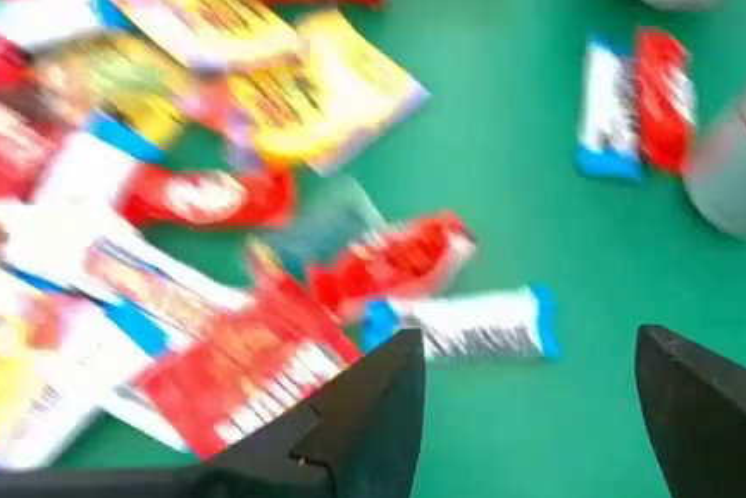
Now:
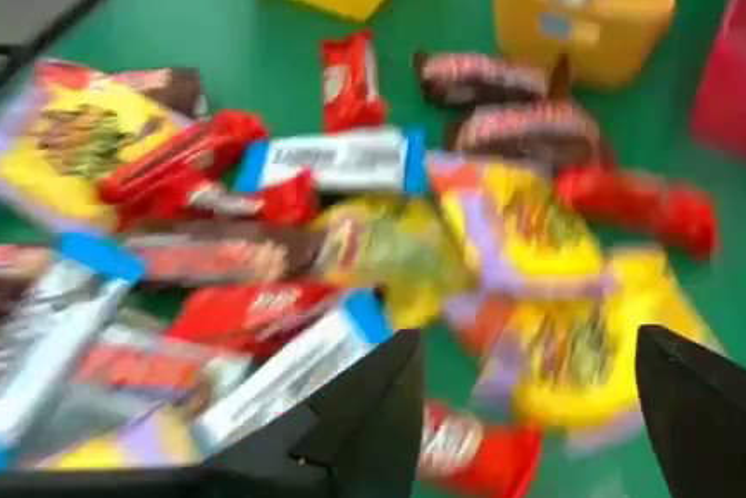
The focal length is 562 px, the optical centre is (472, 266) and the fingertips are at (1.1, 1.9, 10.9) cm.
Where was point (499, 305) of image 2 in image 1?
[215, 84]
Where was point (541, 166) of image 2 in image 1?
out of view
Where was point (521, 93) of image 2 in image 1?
out of view
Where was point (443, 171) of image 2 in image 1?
out of view
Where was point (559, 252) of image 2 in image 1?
[251, 29]
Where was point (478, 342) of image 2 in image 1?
[210, 118]
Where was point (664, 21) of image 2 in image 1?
out of view
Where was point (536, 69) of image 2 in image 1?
out of view
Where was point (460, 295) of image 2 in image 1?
[183, 91]
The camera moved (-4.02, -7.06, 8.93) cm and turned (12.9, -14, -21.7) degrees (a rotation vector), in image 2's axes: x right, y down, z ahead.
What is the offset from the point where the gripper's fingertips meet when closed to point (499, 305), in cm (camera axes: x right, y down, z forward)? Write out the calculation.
Match in image 1: (215, 84)
Lens distortion: small
With the camera's turn undone = (215, 84) rotated by (-12.9, 14, 21.7) degrees = (426, 173)
Parallax in y = 173 − 305 = -132 px
Pixels from centre = 173 − 266 = -93 px
Depth = (focal length × move down − pixels from centre × move ahead) / parallax = (562 × (-7.06) − (-93) × 8.93) / (-132) = (-3967.72 − (-830.49)) / (-132) = -3137.23 / (-132) = 23.8 cm
Right of the camera = (x − centre x) × depth / focal length = (499 − 472) × 23.8 / 562 = 1.1 cm
Down from the camera = (y − centre y) × depth / focal length = (305 − 266) × 23.8 / 562 = 1.7 cm
Offset = (right, down, depth) − fingertips = (1.1, 1.7, 23.8) − (1.1, 1.9, 10.9) = (0.0, -0.2, 12.9) cm
Between the fingers? no
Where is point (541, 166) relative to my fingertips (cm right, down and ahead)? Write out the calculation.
Match in image 1: out of view, so can't triangulate
Depth by eye ≈ 29.3 cm
Right of the camera = (x − centre x) × depth / focal length = (541 − 472) × 29.3 / 562 = 3.6 cm
Down from the camera = (y − centre y) × depth / focal length = (166 − 266) × 29.3 / 562 = -5.2 cm
Offset = (right, down, depth) − fingertips = (3.6, -5.2, 29.3) − (1.1, 1.9, 10.9) = (2.5, -7.1, 18.4) cm
Between the fingers? no
